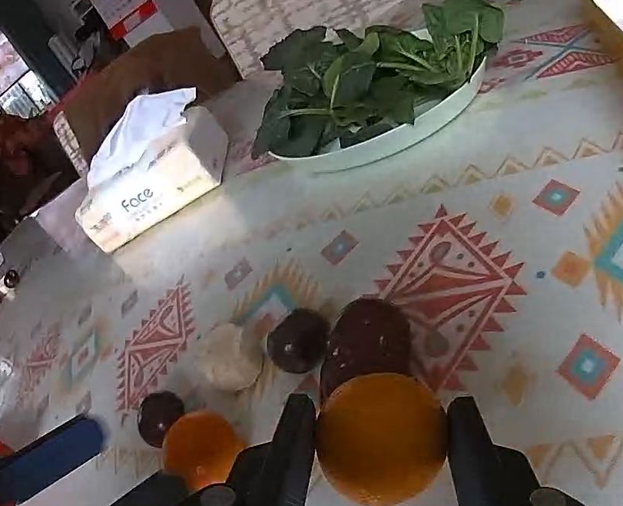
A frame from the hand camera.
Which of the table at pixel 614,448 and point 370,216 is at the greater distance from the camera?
Point 370,216
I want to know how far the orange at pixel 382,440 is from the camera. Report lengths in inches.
Approx. 4.2 inches
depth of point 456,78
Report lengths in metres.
Approx. 0.250 metres
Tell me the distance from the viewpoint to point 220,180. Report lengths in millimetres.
Approx. 394 millimetres
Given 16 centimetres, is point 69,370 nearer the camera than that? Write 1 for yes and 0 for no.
0
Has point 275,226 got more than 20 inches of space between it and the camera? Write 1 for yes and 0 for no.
0
